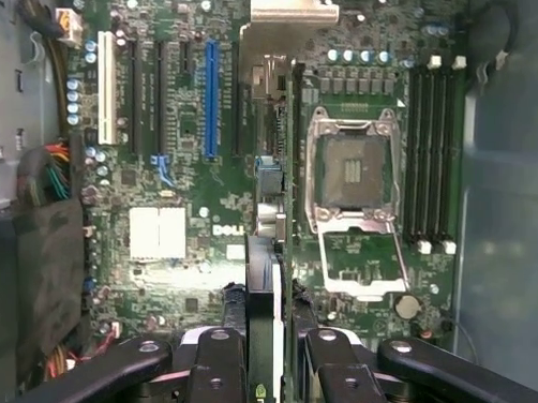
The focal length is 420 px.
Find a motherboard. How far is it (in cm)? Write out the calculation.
Pixel: (177, 127)
Endpoints: (86, 161), (459, 154)
Span in the image = √((459 − 86)² + (161 − 154)²) = 373 px
Real span ≈ 30.2 cm
Distance = focal length × real span ÷ span in the image = 420 × 30.2 ÷ 373 = 34.0 cm
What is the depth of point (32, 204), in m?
0.271
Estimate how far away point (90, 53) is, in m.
0.330
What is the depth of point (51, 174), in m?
0.301
